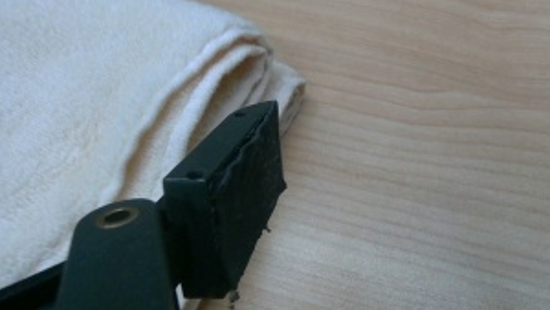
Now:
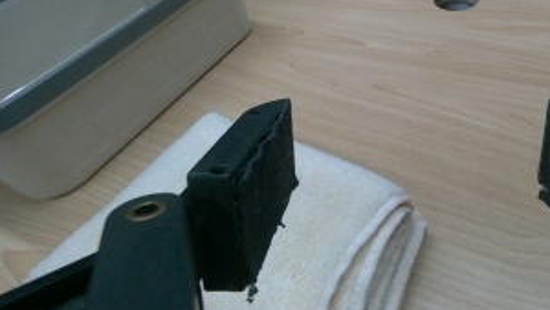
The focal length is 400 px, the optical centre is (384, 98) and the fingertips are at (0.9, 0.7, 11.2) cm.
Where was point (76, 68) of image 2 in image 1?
out of view
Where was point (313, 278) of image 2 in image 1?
[110, 143]
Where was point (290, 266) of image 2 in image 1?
[79, 136]
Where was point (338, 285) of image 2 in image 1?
[139, 145]
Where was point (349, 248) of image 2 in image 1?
[158, 94]
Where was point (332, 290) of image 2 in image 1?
[130, 152]
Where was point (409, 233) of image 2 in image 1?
[270, 88]
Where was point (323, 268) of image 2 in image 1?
[121, 127]
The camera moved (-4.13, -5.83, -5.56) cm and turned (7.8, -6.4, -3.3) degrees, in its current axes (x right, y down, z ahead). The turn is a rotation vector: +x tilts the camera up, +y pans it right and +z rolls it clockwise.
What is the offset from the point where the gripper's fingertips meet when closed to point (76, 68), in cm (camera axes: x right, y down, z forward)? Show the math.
In image 1: out of view, so can't triangulate
Depth ≈ 26.9 cm
Right of the camera ≈ -21.0 cm
Down from the camera ≈ -2.0 cm
Offset = (right, down, depth) - fingertips = (-21.0, -2.0, 26.9) - (0.9, 0.7, 11.2) = (-21.9, -2.7, 15.7) cm
If I closed now, would that point be between the fingertips? no
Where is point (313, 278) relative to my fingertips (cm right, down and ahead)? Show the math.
In image 1: (110, 143)
Lens distortion: small
With the camera's turn undone = (110, 143) rotated by (-7.8, 6.4, 3.3) degrees = (163, 180)
Parallax in x = 163 - 313 = -150 px
Pixels from centre = 163 - 384 = -221 px
Depth = (focal length * move right - pixels from centre * move ahead) / parallax = (400 * (-4.13) - (-221) * (-5.56)) / (-150) = (-1652 - 1228.76) / (-150) = -2880.76 / (-150) = 19.2 cm
Right of the camera = (x - centre x) * depth / focal length = (313 - 384) * 19.2 / 400 = -3.4 cm
Down from the camera = (y - centre y) * depth / focal length = (278 - 98) * 19.2 / 400 = 8.6 cm
Offset = (right, down, depth) - fingertips = (-3.4, 8.6, 19.2) - (0.9, 0.7, 11.2) = (-4.3, 7.9, 8.0) cm
If I closed now, would that point be between the fingertips? no
